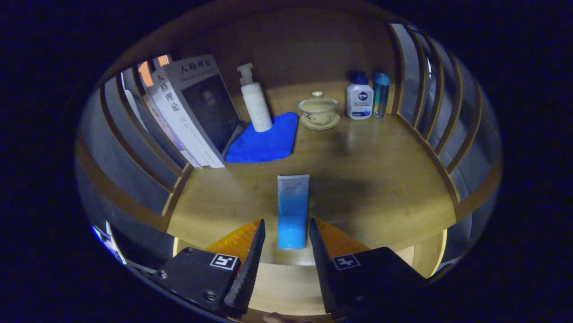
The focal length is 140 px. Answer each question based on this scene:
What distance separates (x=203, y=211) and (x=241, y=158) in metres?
0.14

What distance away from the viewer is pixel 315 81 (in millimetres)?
269

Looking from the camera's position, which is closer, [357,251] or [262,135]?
[357,251]

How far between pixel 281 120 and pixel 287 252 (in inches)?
12.06

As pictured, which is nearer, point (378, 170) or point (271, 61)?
point (378, 170)

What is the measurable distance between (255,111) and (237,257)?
0.30m

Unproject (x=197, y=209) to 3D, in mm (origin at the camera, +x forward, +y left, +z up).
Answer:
(213, 172, -97)

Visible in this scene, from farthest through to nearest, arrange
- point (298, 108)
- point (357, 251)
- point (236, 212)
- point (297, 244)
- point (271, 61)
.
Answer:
point (298, 108) → point (271, 61) → point (236, 212) → point (297, 244) → point (357, 251)

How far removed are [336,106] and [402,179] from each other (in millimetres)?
201

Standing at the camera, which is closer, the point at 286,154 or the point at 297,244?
the point at 297,244

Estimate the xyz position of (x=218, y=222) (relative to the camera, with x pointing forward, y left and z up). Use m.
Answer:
(0.190, 0.115, -0.107)

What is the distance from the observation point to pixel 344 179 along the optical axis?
0.679 feet

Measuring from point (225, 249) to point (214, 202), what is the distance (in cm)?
16.9

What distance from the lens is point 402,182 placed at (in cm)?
17.5

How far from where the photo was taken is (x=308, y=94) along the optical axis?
0.30m

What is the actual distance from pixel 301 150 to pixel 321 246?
0.681 ft

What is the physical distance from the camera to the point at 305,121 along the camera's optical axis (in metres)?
0.30

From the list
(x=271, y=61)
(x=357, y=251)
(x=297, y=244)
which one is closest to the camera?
(x=357, y=251)

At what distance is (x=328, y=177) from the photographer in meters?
0.22

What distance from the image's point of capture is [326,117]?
0.27 m

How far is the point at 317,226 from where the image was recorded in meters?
0.12

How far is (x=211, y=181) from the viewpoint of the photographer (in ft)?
0.84

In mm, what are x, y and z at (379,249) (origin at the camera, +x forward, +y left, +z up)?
(61, -57, -63)
